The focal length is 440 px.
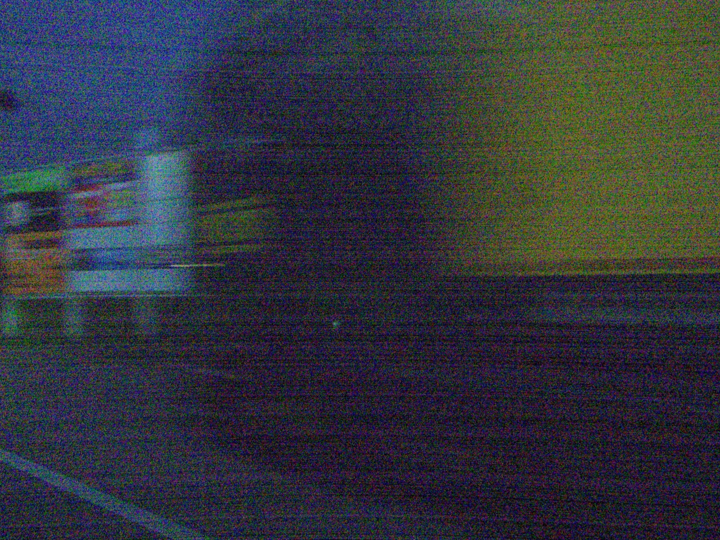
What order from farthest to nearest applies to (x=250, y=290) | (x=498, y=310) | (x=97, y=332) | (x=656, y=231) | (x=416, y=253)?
(x=97, y=332) → (x=250, y=290) → (x=416, y=253) → (x=498, y=310) → (x=656, y=231)

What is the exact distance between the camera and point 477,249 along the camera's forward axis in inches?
98.8

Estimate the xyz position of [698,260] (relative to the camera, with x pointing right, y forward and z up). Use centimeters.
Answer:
(145, 197, 4)

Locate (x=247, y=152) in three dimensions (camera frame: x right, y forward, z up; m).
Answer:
(-0.87, 3.41, 0.88)

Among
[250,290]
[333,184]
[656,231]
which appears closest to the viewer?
[656,231]

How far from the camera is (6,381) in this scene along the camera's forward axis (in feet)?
21.1

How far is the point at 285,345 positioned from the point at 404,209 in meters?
1.48

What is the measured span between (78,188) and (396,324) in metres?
9.51

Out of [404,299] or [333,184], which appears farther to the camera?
[333,184]

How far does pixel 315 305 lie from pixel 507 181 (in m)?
1.53

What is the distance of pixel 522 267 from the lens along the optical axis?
2291 millimetres

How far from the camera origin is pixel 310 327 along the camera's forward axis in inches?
120

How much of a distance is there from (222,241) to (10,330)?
9.86m

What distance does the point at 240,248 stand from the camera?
11.4 feet

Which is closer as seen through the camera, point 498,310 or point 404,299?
point 498,310

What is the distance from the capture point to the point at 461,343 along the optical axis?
3.61m

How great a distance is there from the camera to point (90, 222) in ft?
31.0

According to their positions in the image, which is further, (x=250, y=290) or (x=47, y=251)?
(x=47, y=251)

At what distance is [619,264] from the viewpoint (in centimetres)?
208

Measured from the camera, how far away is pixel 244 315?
3.61m

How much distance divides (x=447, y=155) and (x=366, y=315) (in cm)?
186

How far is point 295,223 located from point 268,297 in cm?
60

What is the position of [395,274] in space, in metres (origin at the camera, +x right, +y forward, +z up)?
(0.23, 2.81, -0.03)
